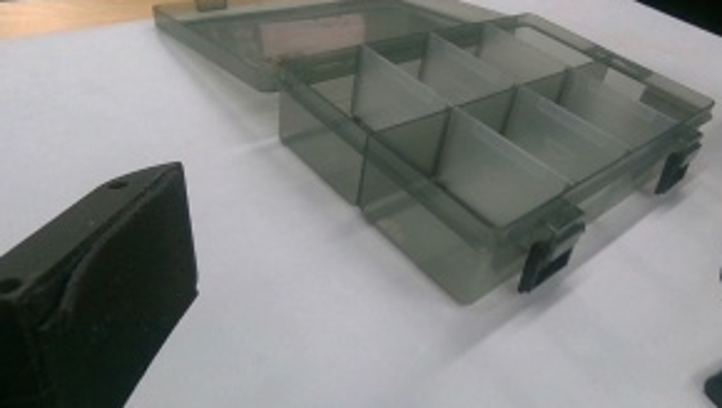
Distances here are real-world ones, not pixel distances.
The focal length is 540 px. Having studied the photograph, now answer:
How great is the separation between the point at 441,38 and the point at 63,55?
0.21m

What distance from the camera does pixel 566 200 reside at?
0.19m

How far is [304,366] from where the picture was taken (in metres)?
0.18

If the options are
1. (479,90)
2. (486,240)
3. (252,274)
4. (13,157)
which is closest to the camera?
(486,240)

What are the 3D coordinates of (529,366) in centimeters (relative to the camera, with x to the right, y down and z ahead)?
(5.9, 5.6, 18.7)

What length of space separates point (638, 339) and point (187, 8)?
319mm

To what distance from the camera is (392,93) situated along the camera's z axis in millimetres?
257

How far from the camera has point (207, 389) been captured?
16.8cm

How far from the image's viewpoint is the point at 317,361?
0.588 ft

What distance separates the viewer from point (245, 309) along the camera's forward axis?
0.19 m

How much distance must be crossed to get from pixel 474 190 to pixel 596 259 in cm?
6.2

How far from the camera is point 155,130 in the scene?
0.858ft

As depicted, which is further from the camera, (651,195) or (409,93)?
(651,195)

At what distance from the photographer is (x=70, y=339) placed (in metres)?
0.06

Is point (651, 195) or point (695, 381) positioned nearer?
point (695, 381)

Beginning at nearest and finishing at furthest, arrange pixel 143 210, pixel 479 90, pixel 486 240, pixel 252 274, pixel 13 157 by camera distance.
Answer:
1. pixel 143 210
2. pixel 486 240
3. pixel 252 274
4. pixel 13 157
5. pixel 479 90

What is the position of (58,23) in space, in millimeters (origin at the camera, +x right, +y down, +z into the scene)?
(-204, -122, 370)

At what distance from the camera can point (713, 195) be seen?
281mm

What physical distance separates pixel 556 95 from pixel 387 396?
193 millimetres

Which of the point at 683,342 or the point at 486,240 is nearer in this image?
the point at 486,240

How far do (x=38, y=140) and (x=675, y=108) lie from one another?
1.032 feet

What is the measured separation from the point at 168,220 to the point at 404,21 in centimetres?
34.5

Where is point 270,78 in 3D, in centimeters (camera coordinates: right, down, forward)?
(-4.2, -5.9, 25.2)
